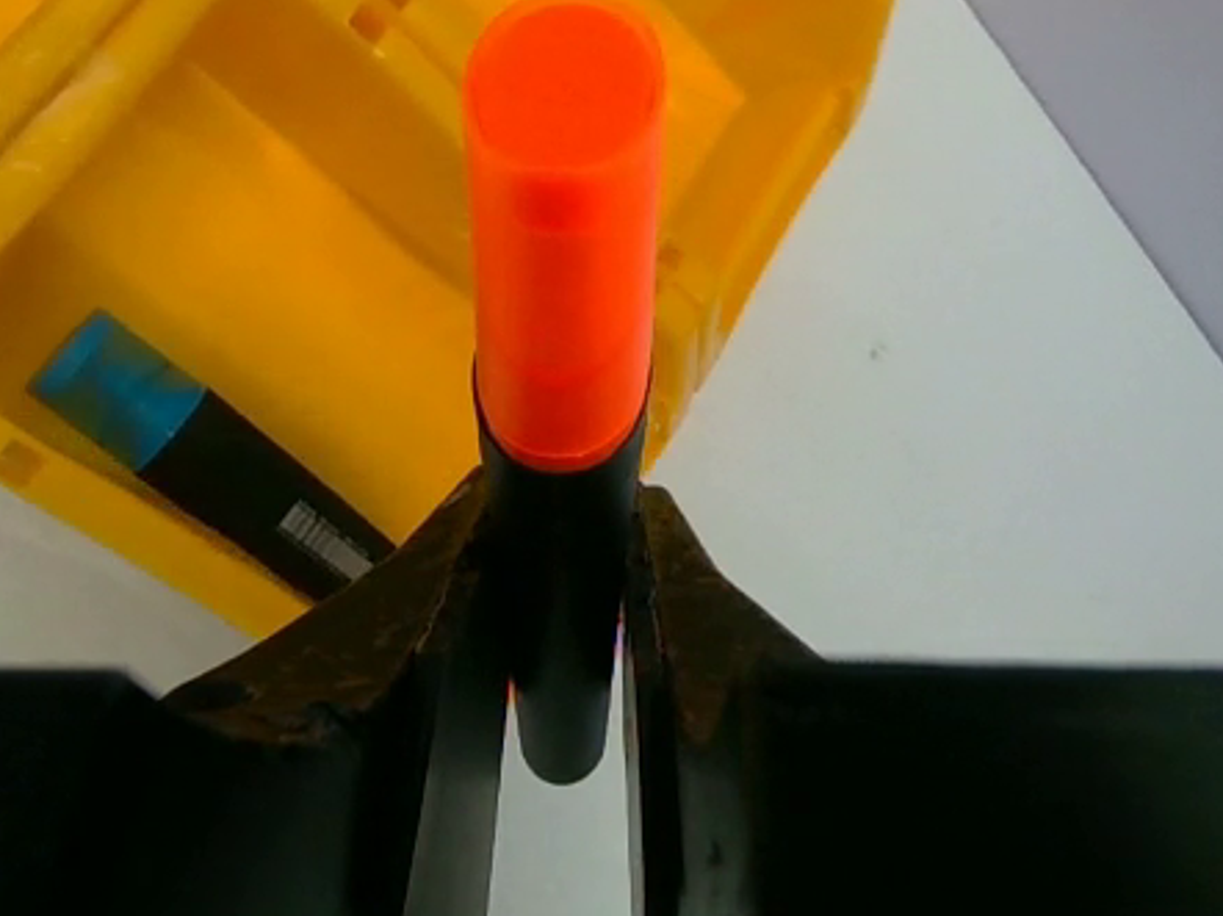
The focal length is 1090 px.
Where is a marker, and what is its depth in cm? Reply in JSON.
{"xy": [565, 78], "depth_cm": 7.7}
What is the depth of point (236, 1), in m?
0.235
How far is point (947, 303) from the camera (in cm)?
43.5
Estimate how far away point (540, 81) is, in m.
0.076
